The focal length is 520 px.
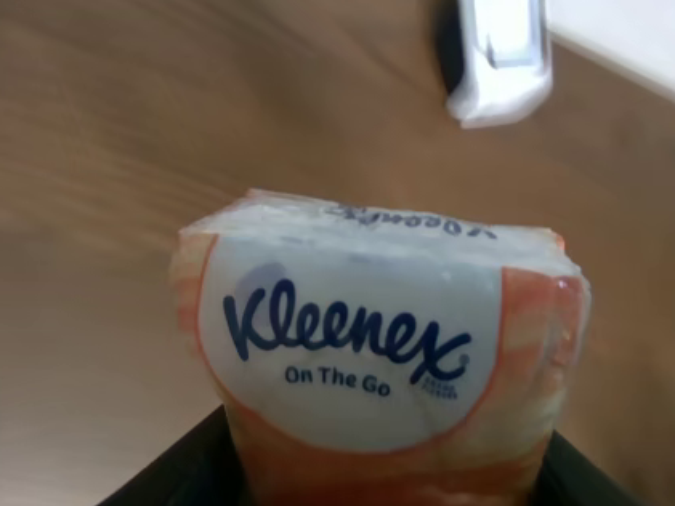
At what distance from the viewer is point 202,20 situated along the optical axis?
43.0cm

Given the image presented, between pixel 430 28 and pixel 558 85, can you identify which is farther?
pixel 558 85

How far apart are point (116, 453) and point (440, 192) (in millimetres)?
332

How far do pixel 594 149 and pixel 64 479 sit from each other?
57.4cm

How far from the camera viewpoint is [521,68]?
45.8 centimetres

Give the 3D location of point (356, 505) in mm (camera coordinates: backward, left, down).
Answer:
(-69, -3, 33)

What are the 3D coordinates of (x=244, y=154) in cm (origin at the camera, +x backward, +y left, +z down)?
(-42.2, 7.4, -7.9)

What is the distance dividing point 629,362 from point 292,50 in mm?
459

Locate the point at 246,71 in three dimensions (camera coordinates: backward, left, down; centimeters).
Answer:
(-43.5, 7.5, -15.1)

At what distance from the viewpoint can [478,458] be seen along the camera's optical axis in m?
0.065

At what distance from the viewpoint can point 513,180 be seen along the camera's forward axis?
0.515 meters

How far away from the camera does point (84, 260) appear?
0.369 meters

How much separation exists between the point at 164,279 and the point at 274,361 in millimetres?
341

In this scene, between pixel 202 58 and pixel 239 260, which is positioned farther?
pixel 202 58

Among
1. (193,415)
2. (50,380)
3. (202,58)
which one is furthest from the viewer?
(202,58)

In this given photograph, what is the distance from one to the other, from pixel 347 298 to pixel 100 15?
0.428 meters

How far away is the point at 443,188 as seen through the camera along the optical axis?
0.483 m

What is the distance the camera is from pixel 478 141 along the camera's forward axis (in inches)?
19.99

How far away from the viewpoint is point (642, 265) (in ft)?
1.840

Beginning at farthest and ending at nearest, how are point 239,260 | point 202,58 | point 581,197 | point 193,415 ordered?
1. point 581,197
2. point 202,58
3. point 193,415
4. point 239,260

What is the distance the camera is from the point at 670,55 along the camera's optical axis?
0.569 m

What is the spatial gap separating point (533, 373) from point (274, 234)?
0.036m
